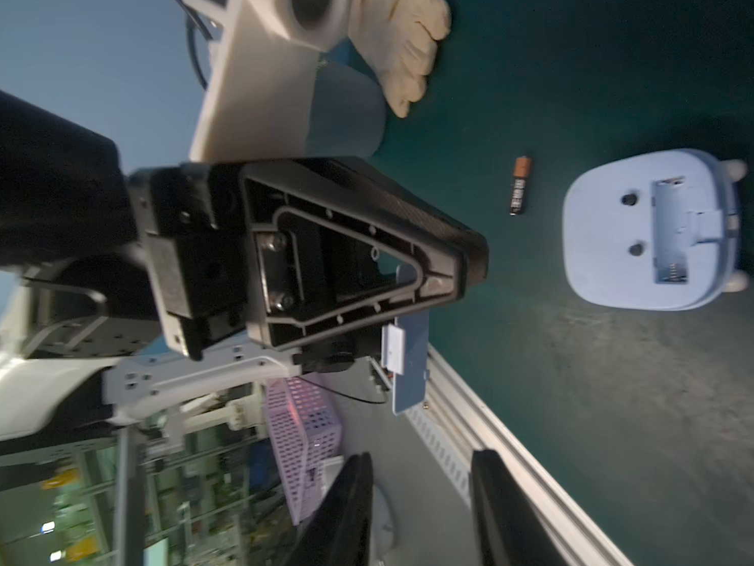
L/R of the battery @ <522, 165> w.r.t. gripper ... right
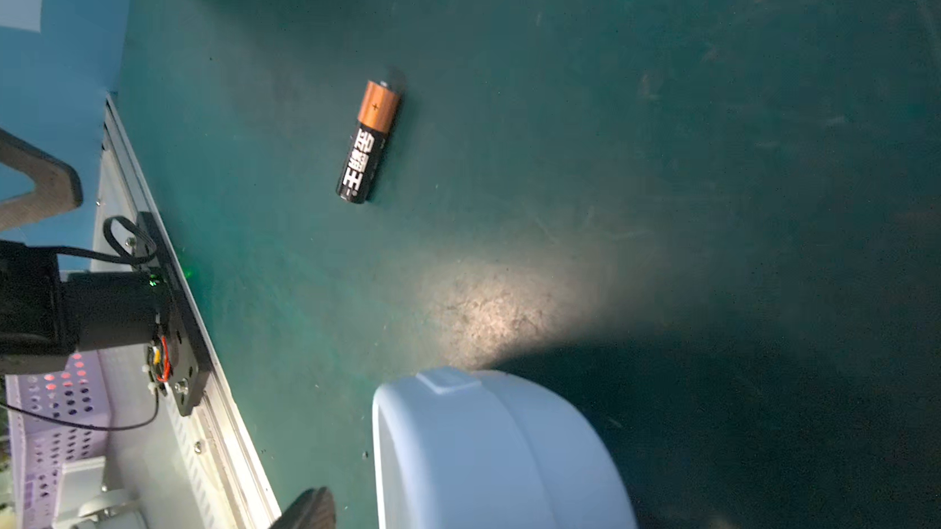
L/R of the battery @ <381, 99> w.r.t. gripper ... left
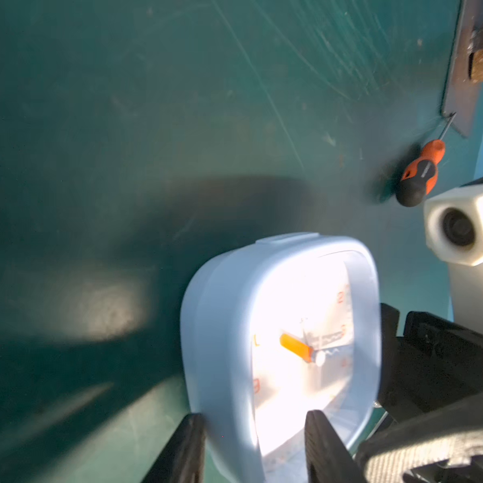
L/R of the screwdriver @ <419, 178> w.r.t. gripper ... right
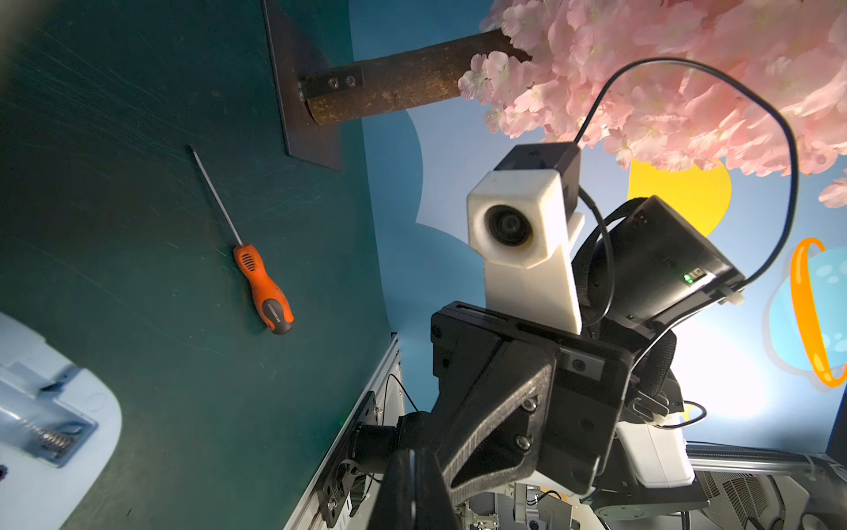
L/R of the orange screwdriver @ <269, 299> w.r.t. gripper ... left
